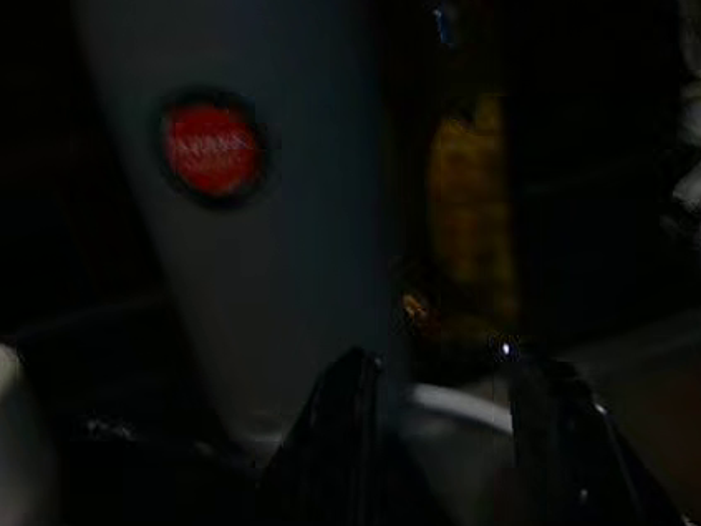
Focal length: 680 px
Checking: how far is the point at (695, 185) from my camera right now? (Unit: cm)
Somewhere near 40 centimeters.

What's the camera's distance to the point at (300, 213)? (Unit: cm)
It's about 27 centimeters away.

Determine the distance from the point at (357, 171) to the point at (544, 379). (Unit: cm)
Straight line: 19 centimeters.

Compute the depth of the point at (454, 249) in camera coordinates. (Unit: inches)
Somewhere near 14 inches.

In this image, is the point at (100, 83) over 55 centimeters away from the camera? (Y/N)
N

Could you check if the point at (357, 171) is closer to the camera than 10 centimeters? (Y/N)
N

